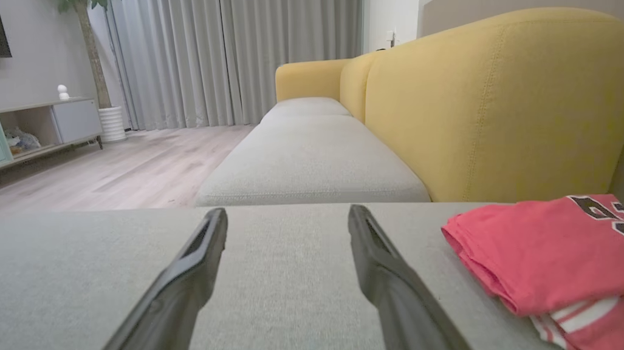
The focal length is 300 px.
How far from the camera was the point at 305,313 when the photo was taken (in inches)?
9.96

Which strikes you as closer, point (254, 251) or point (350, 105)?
point (254, 251)

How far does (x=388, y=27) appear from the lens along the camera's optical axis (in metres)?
2.318

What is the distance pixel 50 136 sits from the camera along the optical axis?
7.226 feet

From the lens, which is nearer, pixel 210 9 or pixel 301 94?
pixel 301 94

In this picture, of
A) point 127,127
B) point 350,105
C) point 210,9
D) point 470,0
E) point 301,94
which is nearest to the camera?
point 470,0

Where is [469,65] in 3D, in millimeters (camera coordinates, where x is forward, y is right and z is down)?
(595, 293, -204)

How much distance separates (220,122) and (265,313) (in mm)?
3727

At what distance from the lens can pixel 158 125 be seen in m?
3.706

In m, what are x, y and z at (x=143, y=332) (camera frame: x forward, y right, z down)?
(0.057, -0.035, 0.033)

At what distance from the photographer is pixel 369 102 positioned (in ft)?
4.923

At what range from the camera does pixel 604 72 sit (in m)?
0.536

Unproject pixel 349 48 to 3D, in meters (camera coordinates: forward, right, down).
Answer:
(3.493, 0.413, -1.413)

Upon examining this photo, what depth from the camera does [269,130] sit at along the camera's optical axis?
1.223 metres

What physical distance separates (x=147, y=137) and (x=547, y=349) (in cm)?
363.6

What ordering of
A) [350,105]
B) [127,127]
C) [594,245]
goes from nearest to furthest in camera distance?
[594,245]
[350,105]
[127,127]

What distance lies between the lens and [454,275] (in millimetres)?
304

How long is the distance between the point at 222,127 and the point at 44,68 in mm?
1765

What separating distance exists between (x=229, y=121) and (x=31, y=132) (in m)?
1.986

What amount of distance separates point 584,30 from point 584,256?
1.531 ft

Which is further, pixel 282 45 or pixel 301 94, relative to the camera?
pixel 282 45

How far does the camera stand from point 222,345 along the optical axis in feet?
0.734

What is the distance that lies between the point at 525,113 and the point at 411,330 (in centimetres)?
61.8
